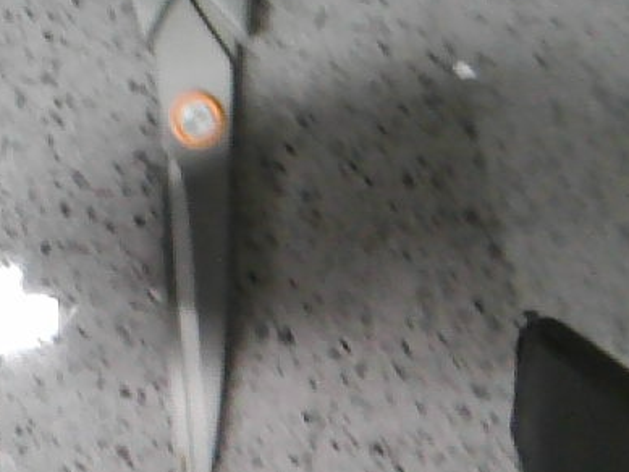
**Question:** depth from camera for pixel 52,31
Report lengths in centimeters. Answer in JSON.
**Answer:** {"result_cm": 16.1}

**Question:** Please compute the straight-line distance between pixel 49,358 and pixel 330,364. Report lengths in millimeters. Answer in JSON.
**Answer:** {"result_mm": 62}

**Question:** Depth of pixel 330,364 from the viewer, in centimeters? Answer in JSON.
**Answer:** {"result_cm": 17.8}

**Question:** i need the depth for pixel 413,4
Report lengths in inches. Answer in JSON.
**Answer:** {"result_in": 6.6}

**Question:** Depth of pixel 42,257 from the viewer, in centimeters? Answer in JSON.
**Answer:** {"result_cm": 16.8}

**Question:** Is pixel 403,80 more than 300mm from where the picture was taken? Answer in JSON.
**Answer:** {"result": false}

